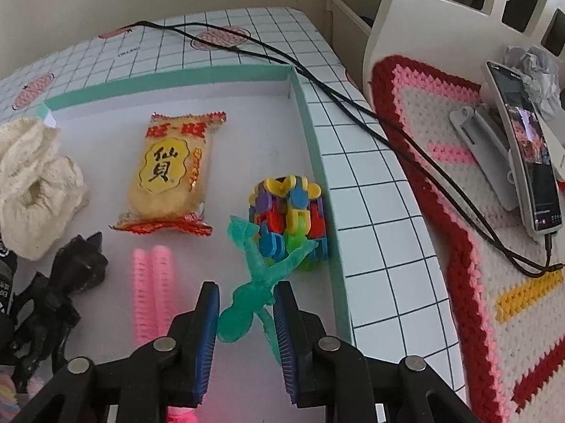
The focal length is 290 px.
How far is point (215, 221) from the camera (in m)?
0.168
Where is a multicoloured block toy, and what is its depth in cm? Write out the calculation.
Position in the image: (285, 204)
Endpoints: (259, 227), (324, 218)
Size in pixels = √((324 - 259)² + (227 - 218)²) = 66 px
True size ≈ 3.2 cm
Distance = focal length × true size / size in pixels = 290 × 3.2 / 66 = 14.1 cm
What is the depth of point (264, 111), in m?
0.212
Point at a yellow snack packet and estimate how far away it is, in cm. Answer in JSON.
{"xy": [168, 182], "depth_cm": 15.2}
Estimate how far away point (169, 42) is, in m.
0.296
